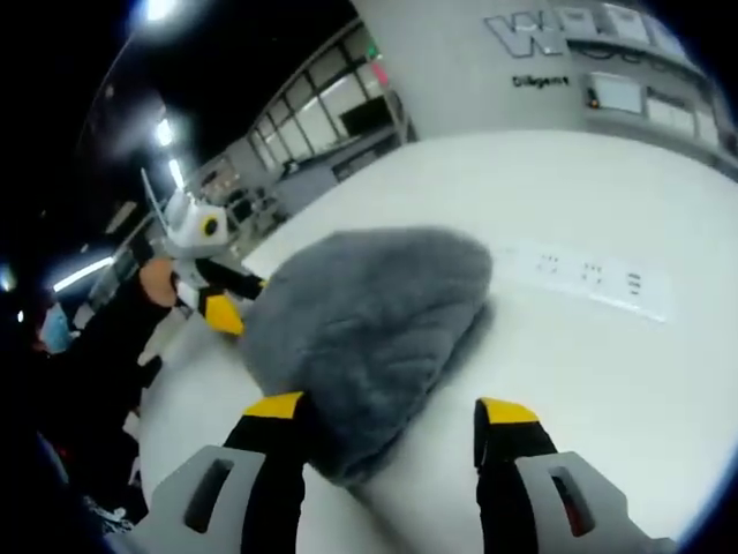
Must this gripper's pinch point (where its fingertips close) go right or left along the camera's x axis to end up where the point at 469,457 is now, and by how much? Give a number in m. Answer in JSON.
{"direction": "right", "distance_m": 0.036}

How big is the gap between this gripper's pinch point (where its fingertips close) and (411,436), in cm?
3.6

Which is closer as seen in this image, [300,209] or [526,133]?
[526,133]

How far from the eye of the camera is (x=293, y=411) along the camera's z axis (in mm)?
89

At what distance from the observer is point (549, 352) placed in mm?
130

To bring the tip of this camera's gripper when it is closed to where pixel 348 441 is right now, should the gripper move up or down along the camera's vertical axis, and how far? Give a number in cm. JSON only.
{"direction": "down", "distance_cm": 2.1}

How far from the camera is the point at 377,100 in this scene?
2.559 metres

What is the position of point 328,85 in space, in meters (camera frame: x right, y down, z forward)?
(-0.936, -3.287, 2.867)

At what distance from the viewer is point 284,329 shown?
0.155 metres

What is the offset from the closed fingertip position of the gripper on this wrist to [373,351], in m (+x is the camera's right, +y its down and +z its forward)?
(-0.018, -0.022, -0.002)

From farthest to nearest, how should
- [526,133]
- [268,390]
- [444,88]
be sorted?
[444,88] > [526,133] > [268,390]

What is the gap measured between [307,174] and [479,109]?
174.4 cm

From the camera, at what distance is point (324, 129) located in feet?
12.044

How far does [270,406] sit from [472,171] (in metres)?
0.454

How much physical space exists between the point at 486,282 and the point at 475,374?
0.060 meters

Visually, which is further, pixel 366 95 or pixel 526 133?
pixel 366 95

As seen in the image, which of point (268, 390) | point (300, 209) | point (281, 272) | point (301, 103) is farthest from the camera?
point (301, 103)

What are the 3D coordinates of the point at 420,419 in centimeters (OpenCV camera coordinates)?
(2.2, 8.2, 13.7)

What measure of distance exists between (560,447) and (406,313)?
0.396 feet

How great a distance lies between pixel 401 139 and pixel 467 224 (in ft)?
7.997

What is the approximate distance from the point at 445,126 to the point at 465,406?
258.6 centimetres

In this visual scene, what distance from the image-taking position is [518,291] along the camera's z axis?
176 mm

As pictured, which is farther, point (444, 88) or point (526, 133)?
point (444, 88)

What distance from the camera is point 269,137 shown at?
4538 mm

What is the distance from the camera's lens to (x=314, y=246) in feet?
0.800

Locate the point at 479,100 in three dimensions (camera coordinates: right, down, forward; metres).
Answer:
(0.865, -1.740, 1.648)

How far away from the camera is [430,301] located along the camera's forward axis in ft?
0.438
